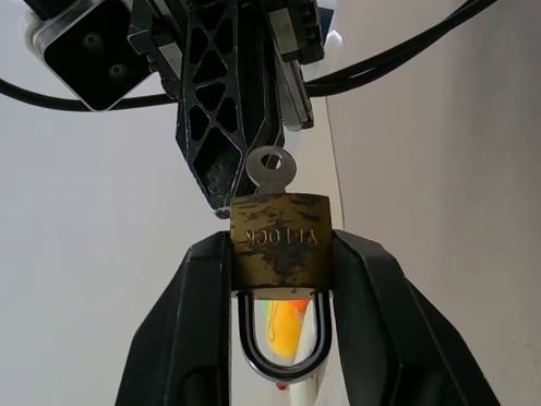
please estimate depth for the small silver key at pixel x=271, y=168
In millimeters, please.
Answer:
109 mm from the camera.
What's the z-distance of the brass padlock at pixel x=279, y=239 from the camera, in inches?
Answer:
Close to 3.6 in.
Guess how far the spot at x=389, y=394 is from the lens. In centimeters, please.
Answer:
The camera is 6.3 cm from the spot at x=389, y=394.
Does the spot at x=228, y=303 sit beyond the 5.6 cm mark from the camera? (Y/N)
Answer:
Y.
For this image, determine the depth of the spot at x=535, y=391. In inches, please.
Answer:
Roughly 6.8 in.
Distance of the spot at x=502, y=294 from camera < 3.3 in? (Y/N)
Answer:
N.
